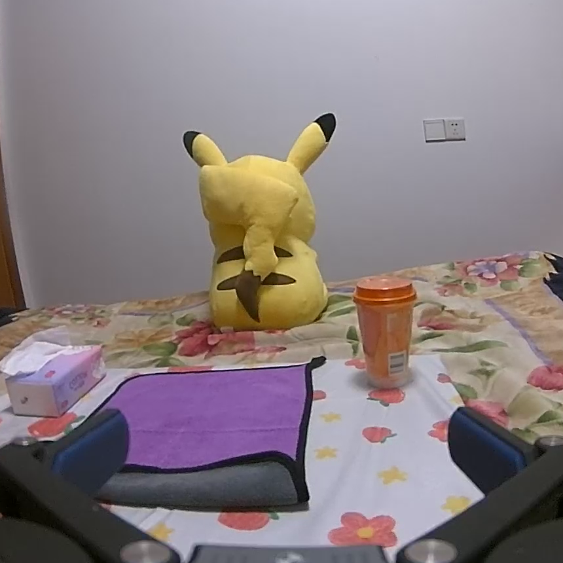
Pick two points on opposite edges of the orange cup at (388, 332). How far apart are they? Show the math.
Physical span ≈ 6.6 cm
Edge pixels: (360, 332), (411, 332)
Span in pixels = 411 − 360 = 51 px
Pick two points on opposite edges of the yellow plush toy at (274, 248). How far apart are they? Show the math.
Physical span ≈ 35.8 cm
Edge pixels: (263, 156), (285, 328)
Span in pixels = √((285 − 263)² + (328 − 156)²) = 173 px
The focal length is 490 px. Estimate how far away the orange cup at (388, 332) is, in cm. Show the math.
Depth = focal length × physical span / span in pixels = 490 × 6.6 / 51 = 63.4 cm
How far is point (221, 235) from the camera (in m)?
0.989
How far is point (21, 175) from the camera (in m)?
1.972
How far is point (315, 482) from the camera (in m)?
0.433
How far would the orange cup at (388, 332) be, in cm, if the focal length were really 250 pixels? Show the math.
Depth = focal length × physical span / span in pixels = 250 × 6.6 / 51 = 32.4 cm
